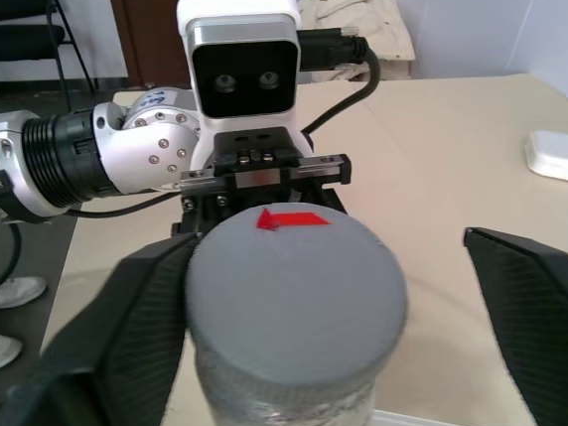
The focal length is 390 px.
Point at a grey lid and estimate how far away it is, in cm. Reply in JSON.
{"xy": [298, 278], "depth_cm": 8.7}
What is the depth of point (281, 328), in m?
0.08
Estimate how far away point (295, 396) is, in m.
0.07
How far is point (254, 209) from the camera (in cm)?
10.5
